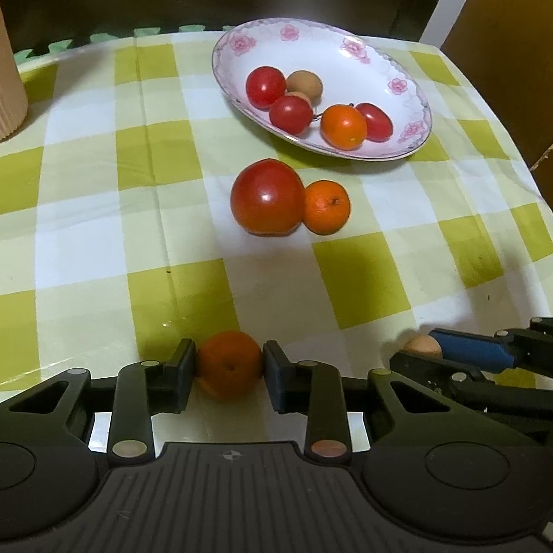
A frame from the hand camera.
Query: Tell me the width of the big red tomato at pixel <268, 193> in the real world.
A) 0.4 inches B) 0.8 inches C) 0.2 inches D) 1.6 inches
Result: D
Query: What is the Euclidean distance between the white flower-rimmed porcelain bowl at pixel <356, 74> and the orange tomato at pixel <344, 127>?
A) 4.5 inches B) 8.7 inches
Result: A
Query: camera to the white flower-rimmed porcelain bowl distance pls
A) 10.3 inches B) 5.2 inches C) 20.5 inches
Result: A
